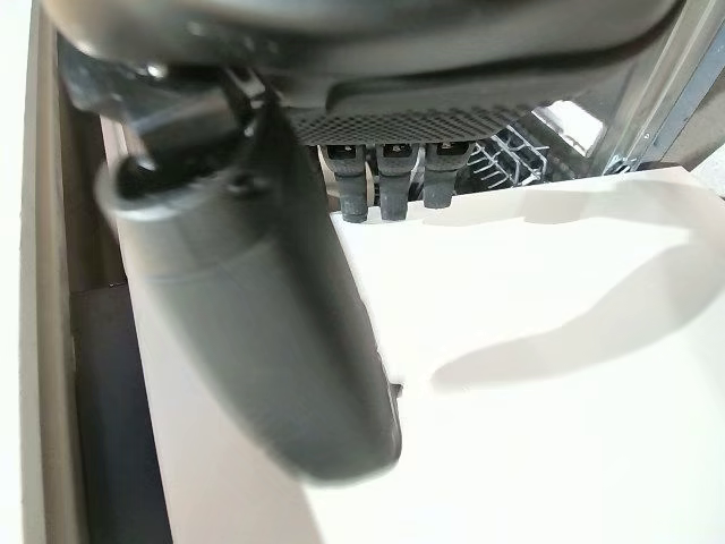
Depth reading at point (303, 467)? -> 9.5 cm
Which is the closer of the two, point (698, 431) or point (307, 340)? -> point (307, 340)
Compute the norm of the vector from point (553, 73) to point (329, 271). -> 5.1 cm
